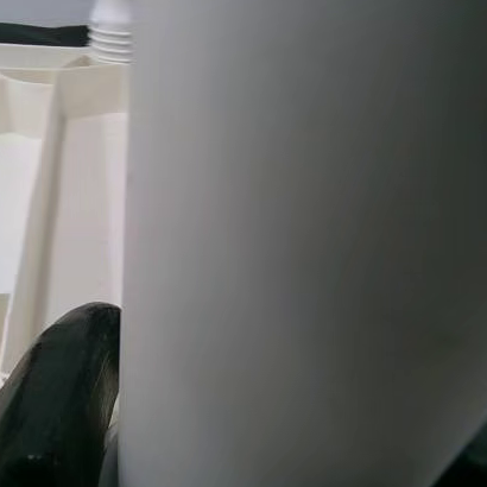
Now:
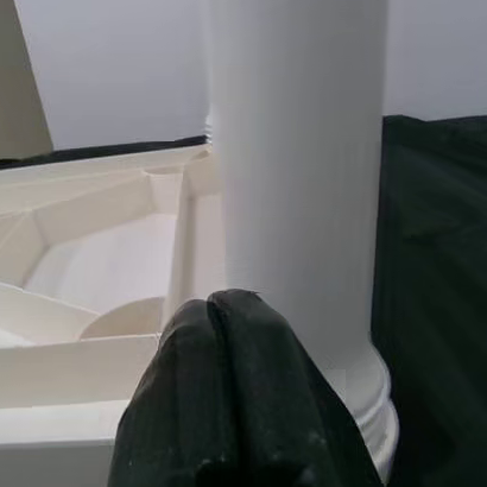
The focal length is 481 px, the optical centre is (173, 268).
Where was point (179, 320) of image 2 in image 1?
on the gripper
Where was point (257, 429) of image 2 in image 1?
on the gripper
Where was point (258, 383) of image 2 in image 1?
on the gripper
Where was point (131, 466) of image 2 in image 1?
on the gripper
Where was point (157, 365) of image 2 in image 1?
on the gripper
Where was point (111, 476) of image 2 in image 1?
on the gripper
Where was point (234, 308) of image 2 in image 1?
on the gripper
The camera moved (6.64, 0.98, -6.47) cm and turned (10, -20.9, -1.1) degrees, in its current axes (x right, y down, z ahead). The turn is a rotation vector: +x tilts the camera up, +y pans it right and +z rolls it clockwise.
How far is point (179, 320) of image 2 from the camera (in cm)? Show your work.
Match in image 1: it moves with the camera, so can't triangulate
Depth ≈ 8.1 cm
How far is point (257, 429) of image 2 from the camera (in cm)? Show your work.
Match in image 1: it moves with the camera, so can't triangulate
Depth ≈ 6.0 cm
